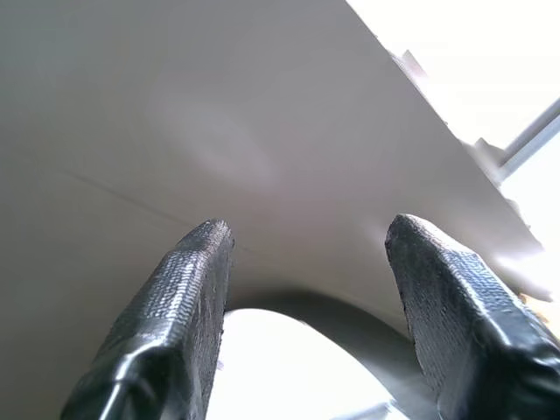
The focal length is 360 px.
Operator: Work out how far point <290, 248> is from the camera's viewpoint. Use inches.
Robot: The camera is 16.0 inches from point <290, 248>.
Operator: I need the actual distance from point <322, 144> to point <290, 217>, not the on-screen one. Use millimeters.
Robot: Somewhere around 87 millimeters.
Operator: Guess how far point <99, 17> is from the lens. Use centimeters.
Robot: The camera is 23.1 centimeters from point <99, 17>.
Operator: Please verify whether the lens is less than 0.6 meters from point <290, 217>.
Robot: yes
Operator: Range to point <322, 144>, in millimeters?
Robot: I'd say 337 millimeters.
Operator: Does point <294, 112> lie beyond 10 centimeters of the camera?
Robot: yes
